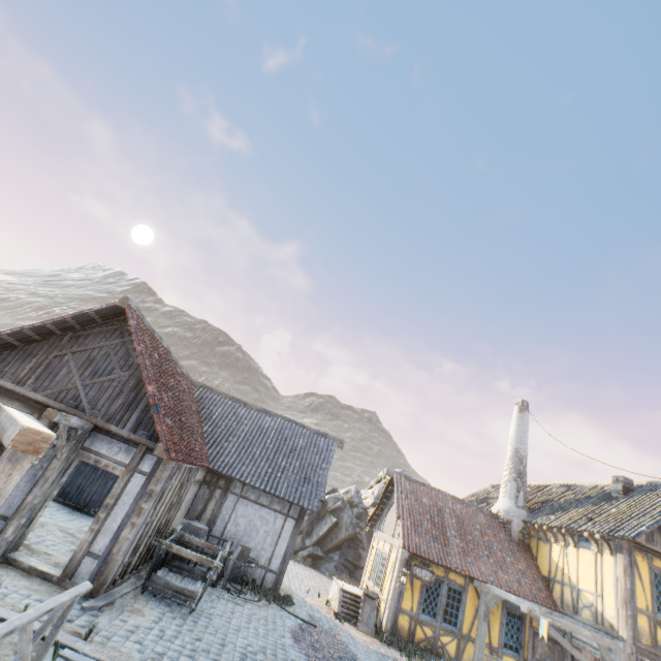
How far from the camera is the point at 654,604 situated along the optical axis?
10.9 meters

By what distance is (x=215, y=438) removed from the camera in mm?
13375

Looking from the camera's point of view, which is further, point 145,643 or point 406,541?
point 406,541

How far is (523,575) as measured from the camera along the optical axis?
1370cm

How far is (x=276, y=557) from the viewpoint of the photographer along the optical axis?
12.1 m

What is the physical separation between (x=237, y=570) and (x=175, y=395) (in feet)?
20.5

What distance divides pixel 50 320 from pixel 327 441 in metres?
11.3

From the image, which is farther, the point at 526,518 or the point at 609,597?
the point at 526,518

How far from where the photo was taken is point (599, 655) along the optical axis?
1094 cm

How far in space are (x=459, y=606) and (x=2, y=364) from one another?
16891 mm

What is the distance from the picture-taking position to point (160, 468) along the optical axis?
8055 millimetres

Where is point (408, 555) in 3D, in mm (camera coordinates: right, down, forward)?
(2802, 8071, 11875)

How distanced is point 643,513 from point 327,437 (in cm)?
1215

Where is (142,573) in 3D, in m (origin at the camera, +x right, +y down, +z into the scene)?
(-5.10, 6.58, 8.94)

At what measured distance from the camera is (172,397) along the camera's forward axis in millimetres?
9883

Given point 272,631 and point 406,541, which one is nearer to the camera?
point 272,631

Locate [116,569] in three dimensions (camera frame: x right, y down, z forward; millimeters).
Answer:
(-4716, 5262, 7273)

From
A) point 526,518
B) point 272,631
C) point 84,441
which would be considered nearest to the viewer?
point 84,441

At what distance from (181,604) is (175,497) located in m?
2.55

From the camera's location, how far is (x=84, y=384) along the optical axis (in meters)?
8.29

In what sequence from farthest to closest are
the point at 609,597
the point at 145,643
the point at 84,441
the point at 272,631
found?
the point at 609,597 > the point at 272,631 > the point at 84,441 > the point at 145,643

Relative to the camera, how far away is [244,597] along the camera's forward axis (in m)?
10.2

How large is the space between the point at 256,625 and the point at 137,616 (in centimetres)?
336
